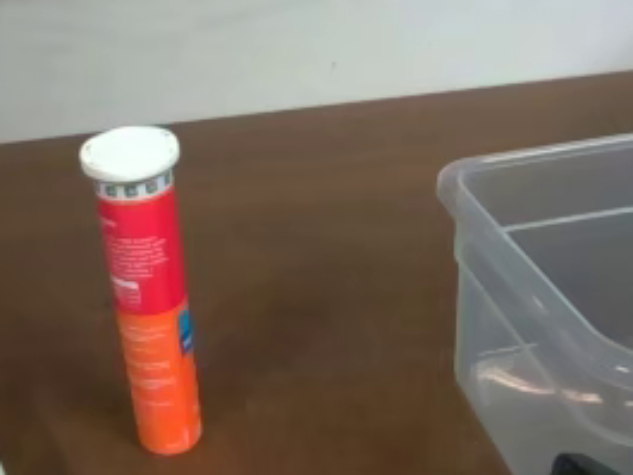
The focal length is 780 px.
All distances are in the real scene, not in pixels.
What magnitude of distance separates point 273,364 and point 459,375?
84mm

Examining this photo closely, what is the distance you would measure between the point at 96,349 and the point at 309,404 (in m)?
0.11

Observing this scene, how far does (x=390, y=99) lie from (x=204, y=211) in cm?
22.5

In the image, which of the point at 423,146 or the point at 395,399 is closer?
the point at 395,399

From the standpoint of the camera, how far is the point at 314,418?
34.2 centimetres

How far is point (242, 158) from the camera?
56.4 centimetres

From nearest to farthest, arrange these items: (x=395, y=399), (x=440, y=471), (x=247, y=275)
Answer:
(x=440, y=471)
(x=395, y=399)
(x=247, y=275)

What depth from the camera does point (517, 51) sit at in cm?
65.9

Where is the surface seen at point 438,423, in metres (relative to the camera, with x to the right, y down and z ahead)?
(0.049, 0.078, 0.342)

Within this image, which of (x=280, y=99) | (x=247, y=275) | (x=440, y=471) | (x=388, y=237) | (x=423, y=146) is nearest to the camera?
(x=440, y=471)

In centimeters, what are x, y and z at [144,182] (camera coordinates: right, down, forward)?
(-5.7, -1.8, 25.4)

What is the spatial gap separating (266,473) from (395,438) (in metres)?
0.06

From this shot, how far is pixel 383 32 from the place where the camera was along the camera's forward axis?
62.7 cm

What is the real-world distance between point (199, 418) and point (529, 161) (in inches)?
6.67

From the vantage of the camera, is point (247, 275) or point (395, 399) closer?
point (395, 399)

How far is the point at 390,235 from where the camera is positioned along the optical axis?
0.47m

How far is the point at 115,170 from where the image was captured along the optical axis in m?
0.25

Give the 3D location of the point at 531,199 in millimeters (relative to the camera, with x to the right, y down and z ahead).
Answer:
(84, -15, 331)

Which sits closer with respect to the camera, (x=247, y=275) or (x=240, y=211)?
(x=247, y=275)

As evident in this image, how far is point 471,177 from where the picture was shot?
1.043 feet

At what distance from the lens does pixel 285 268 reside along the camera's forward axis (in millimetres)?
443

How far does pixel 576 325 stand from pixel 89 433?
205 millimetres

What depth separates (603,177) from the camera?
1.107ft
